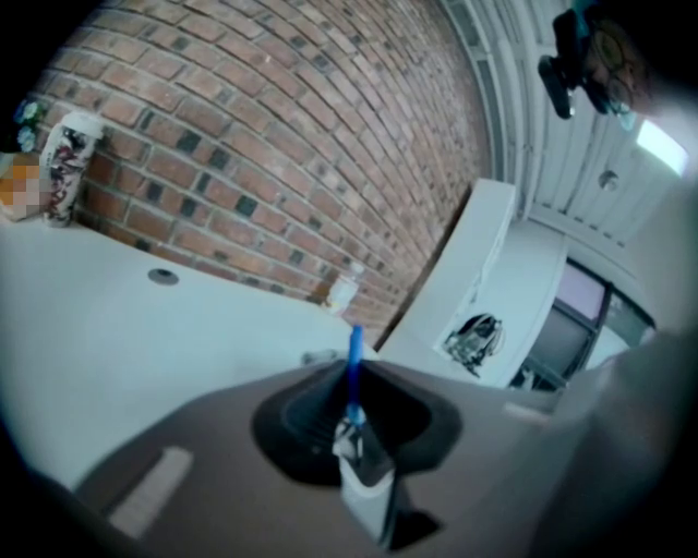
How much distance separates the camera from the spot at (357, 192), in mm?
469 mm
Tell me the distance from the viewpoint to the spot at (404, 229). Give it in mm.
691 mm
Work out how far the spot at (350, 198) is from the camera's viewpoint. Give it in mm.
465 mm
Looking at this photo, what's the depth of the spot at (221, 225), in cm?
29.7 cm
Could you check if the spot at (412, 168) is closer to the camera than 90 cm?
Yes
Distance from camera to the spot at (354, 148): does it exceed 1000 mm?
No
